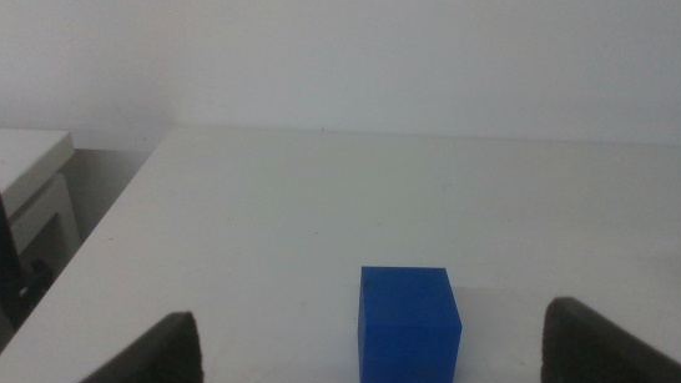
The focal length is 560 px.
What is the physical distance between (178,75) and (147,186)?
0.16 meters

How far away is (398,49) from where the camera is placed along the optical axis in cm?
59.8

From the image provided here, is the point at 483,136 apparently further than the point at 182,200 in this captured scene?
Yes

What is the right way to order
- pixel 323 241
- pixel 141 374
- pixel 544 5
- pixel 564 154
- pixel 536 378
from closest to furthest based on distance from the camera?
pixel 141 374 < pixel 536 378 < pixel 323 241 < pixel 544 5 < pixel 564 154

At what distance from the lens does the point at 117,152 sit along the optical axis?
0.68 meters

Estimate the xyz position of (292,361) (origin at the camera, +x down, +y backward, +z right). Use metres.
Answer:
(0.101, -0.334, -0.028)

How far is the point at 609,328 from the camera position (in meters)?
0.10

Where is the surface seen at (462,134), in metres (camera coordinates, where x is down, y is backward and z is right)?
(-0.065, -0.637, 0.138)

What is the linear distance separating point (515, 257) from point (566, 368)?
0.34 metres

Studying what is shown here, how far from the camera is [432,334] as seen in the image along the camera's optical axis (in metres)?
0.28

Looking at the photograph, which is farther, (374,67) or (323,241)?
(374,67)

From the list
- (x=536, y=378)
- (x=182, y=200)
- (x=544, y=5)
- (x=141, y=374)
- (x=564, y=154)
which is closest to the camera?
(x=141, y=374)

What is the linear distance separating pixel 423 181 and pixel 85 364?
330mm

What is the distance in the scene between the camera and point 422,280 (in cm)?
31.6

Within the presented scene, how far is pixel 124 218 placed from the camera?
0.48m

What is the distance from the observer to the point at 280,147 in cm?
61.0

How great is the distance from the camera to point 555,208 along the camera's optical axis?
49.9cm

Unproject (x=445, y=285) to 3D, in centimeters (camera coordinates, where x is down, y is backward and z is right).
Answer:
(5.2, -31.2, 5.9)

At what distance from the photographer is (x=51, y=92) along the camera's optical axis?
2.134 feet

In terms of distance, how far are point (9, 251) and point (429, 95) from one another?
422mm

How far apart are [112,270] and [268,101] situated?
0.931ft

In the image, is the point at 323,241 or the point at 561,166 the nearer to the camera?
the point at 323,241

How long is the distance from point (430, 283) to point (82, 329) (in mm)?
219
